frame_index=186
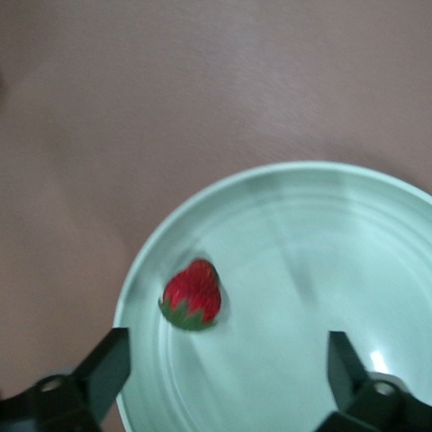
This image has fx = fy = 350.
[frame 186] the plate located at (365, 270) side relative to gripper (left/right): Right.
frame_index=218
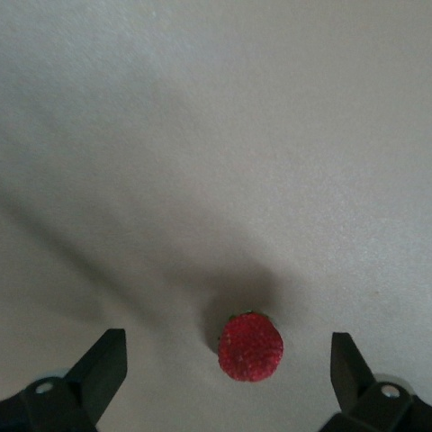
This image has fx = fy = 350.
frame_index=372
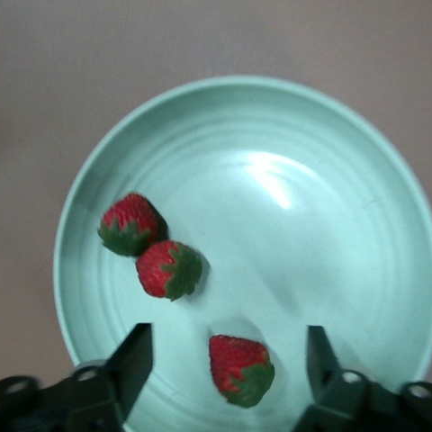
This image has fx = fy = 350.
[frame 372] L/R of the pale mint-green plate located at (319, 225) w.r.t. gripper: Right.
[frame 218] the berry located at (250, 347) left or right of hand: Right.
